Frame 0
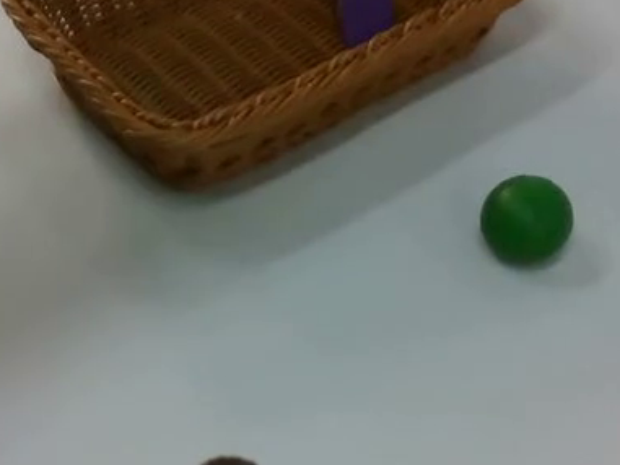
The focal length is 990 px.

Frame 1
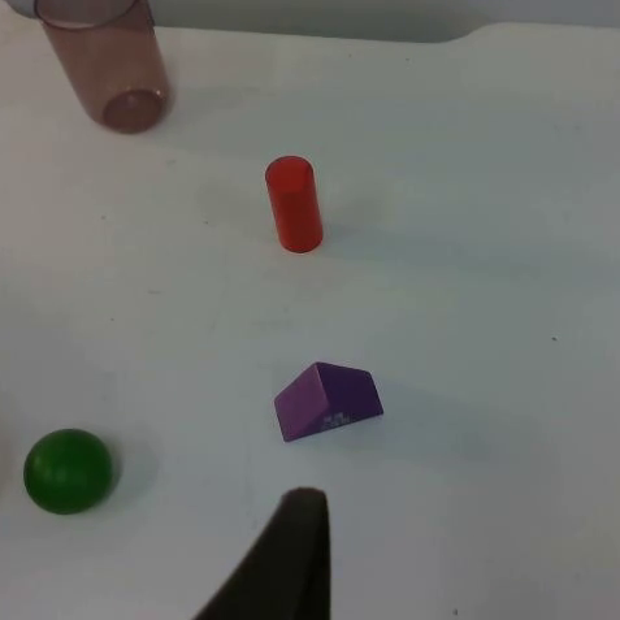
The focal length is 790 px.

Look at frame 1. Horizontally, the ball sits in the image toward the left.
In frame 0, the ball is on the right.
